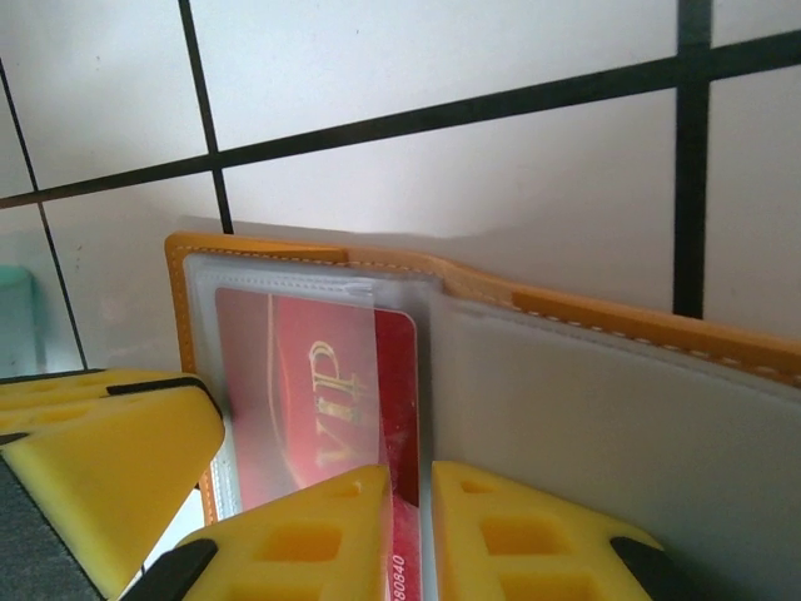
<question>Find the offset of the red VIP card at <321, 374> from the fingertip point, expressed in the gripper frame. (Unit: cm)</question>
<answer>It's 1.8 centimetres to the left, 1.5 centimetres up and 1.6 centimetres forward.</answer>
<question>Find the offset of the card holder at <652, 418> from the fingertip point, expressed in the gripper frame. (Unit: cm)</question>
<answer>It's 3.3 centimetres to the right, 2.8 centimetres up and 1.4 centimetres back.</answer>
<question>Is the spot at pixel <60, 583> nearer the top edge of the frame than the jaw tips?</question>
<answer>No.</answer>
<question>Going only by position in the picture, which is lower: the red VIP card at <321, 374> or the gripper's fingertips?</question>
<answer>The gripper's fingertips are lower in the picture.</answer>
